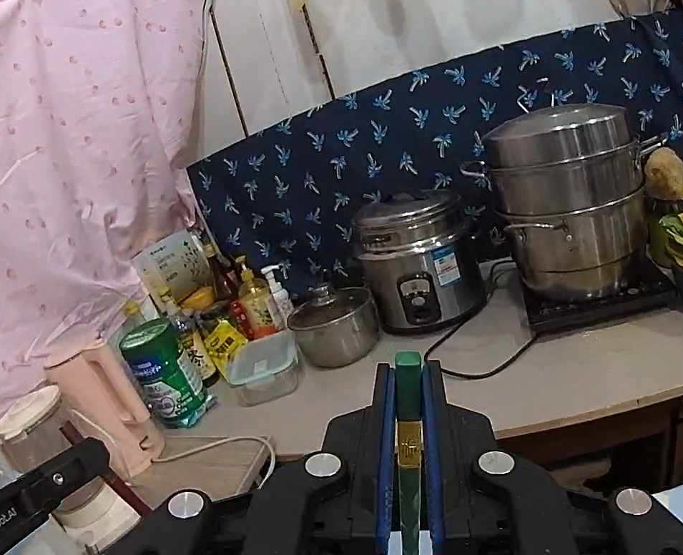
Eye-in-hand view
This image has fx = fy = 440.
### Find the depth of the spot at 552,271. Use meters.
0.702 metres.

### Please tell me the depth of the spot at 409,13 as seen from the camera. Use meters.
1.008 metres or so.

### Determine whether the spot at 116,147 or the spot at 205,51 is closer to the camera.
That's the spot at 116,147.

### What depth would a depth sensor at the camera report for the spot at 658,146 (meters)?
That's 0.729 metres.

